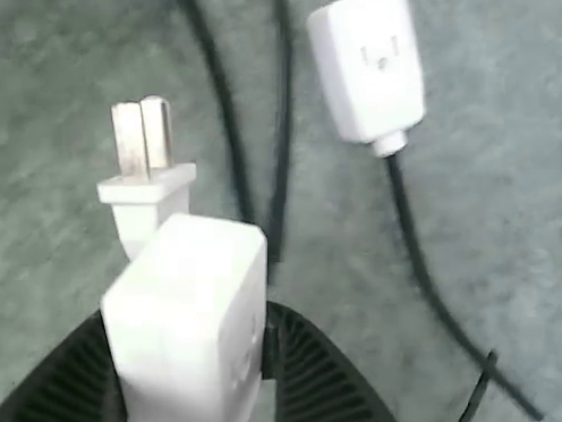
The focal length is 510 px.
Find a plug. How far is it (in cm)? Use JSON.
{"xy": [364, 33], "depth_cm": 17.4}
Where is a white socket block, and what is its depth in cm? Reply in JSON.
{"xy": [182, 311], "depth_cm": 9.7}
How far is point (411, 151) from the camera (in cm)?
20.8
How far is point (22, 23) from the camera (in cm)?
16.6
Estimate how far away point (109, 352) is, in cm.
11.0
